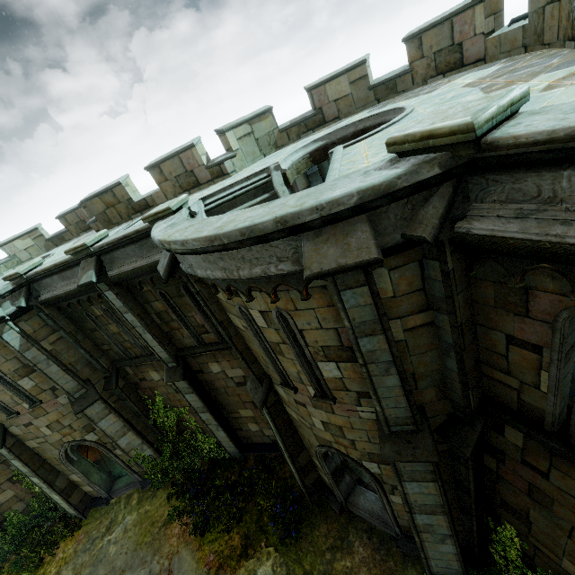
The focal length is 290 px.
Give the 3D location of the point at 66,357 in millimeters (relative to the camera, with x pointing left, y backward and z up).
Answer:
(8546, -11094, -2687)

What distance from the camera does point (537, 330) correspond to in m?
3.61

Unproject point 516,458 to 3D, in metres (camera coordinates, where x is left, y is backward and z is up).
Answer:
(-4.21, -5.29, -3.15)

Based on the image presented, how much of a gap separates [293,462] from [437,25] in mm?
13559

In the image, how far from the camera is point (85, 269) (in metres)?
8.55

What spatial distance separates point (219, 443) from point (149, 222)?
9.90m

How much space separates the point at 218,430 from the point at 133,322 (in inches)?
229

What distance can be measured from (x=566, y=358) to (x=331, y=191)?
3605 mm

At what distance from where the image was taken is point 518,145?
245cm

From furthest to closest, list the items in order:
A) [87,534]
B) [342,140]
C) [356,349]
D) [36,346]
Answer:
[87,534], [36,346], [342,140], [356,349]

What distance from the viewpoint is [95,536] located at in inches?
496

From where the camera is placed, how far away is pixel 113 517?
13.0 metres

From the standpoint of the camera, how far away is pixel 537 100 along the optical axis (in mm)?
3447

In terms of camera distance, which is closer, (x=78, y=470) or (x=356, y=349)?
(x=356, y=349)

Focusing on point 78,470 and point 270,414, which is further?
point 78,470

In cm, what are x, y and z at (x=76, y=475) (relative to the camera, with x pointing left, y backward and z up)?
(943, -1288, -843)

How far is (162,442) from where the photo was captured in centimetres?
1320

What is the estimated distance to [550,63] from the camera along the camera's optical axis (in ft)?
15.5

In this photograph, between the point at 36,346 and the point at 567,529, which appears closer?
the point at 567,529

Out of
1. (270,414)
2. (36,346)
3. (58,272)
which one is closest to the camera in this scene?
(270,414)

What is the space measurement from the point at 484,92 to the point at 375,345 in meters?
4.69

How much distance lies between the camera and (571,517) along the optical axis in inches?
192

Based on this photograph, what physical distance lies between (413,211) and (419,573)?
10.1m
